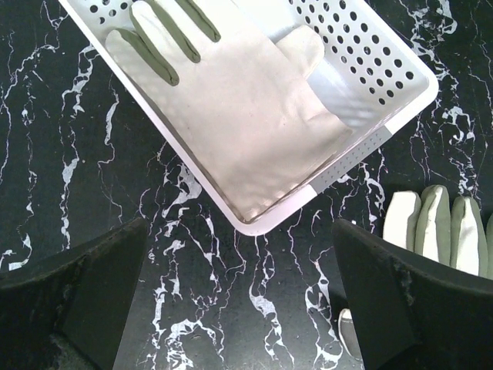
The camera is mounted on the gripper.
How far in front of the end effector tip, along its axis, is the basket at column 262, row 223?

Projected onto the approach axis, the distance from the fingertips to the basket at column 262, row 223 comes to 1.6 inches.

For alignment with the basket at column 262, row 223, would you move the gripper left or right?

Relative to my fingers, the basket at column 262, row 223 is on my right.

